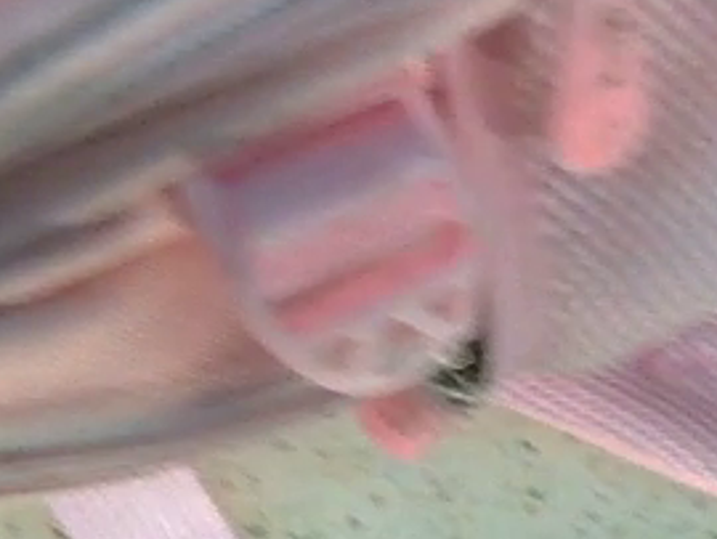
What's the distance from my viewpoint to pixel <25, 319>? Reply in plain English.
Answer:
Depth: 5.2 in.
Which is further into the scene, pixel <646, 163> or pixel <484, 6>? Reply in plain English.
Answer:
That's pixel <646, 163>.
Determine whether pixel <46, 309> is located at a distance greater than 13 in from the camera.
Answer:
no
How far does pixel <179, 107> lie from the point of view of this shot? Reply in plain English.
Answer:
Approximately 5.0 in.
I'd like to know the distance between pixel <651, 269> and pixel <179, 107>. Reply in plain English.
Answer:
Somewhere around 3.0 in.
